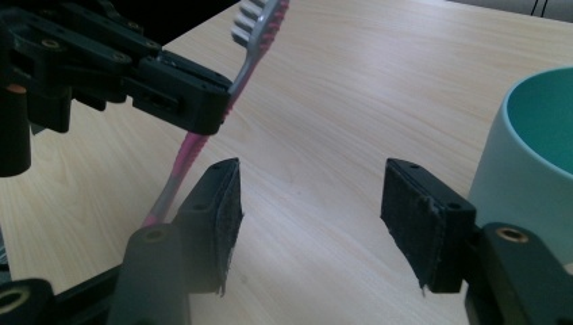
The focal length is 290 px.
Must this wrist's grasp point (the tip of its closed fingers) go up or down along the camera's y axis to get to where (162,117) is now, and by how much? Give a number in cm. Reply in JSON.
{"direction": "up", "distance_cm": 2.7}

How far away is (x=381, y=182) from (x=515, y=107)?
0.109m

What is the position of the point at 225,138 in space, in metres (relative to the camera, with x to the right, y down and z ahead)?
(-0.067, -0.026, 0.326)

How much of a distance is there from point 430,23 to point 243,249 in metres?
0.375

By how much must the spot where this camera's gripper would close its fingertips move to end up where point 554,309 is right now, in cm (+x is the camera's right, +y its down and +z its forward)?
(3.6, 1.8, -6.3)

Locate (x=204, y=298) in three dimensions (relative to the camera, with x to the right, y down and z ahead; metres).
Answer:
(-0.062, 0.104, 0.222)

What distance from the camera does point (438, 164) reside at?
0.255 metres

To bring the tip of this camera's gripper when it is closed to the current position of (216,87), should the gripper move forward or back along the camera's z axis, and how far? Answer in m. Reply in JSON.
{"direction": "forward", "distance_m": 0.021}

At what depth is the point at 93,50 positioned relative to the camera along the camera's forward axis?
0.373 ft

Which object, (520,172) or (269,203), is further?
(269,203)

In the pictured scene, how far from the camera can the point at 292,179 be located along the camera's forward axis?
0.275 m

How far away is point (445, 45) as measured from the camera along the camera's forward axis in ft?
1.170

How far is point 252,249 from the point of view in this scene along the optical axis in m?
0.239

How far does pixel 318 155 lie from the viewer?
286 mm

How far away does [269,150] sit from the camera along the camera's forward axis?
11.87 inches

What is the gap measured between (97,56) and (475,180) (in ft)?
0.727

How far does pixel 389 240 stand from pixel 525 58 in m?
0.267

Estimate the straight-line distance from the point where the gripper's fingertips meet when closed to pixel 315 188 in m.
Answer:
0.154

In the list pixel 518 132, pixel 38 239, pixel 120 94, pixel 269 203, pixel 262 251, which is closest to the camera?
pixel 120 94

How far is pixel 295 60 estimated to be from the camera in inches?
15.50

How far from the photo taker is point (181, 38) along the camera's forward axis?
499 millimetres

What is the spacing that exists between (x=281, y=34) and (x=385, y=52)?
6.37 inches

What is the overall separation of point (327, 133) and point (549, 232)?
188 mm

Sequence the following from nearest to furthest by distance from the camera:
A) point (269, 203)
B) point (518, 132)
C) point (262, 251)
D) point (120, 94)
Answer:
point (120, 94) < point (518, 132) < point (262, 251) < point (269, 203)

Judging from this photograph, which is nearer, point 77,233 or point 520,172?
point 520,172

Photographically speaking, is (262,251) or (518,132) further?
(262,251)

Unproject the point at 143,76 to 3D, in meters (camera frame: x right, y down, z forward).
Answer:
(-0.061, -0.037, 0.125)
